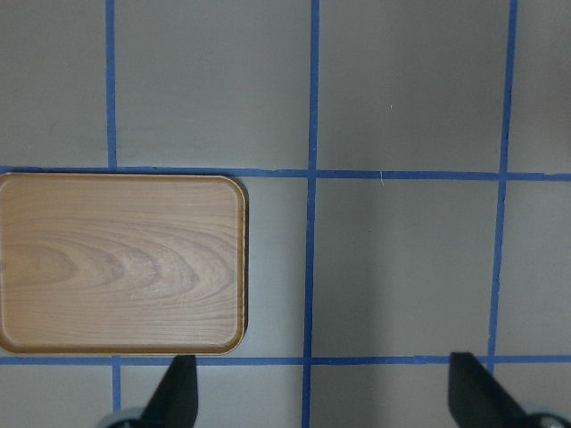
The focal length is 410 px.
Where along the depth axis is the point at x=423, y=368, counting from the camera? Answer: The depth of the point at x=423, y=368 is 54.2 cm.
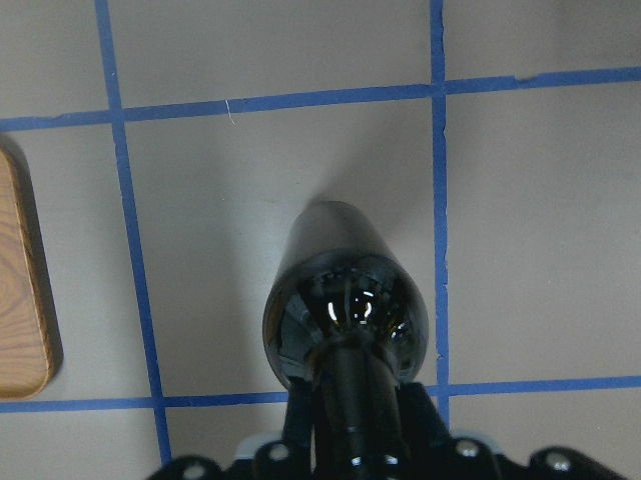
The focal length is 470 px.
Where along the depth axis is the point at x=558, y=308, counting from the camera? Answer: The depth of the point at x=558, y=308 is 36.7 cm.
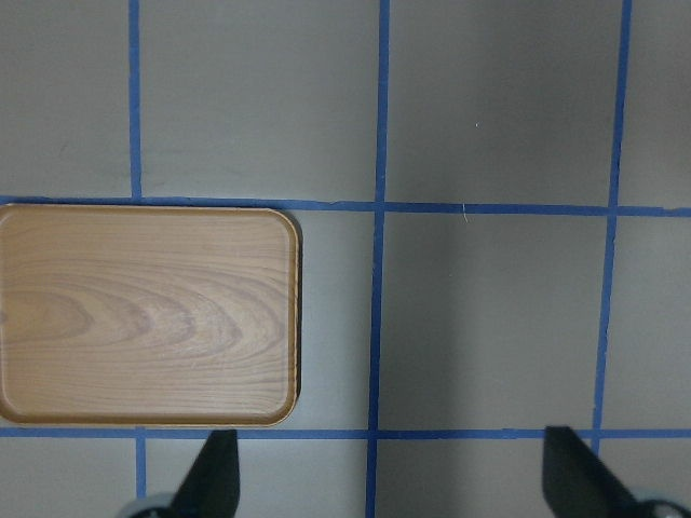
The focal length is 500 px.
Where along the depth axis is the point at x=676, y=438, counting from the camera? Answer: The depth of the point at x=676, y=438 is 54.7 cm.
